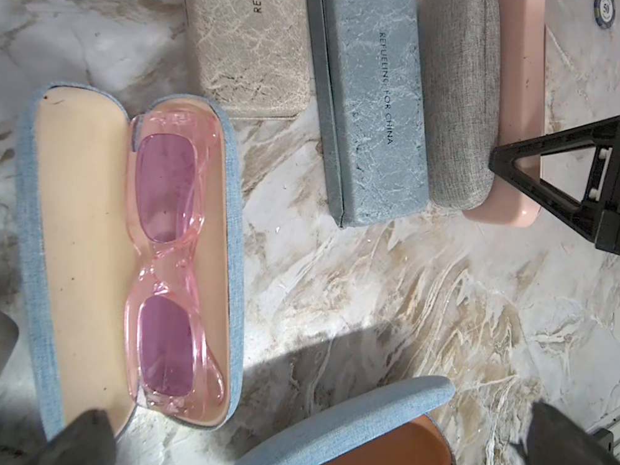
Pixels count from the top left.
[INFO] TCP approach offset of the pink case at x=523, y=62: 23.7 cm
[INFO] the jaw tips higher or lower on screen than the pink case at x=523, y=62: lower
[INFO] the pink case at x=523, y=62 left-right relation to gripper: right
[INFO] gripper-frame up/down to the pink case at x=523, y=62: up: 3.0 cm
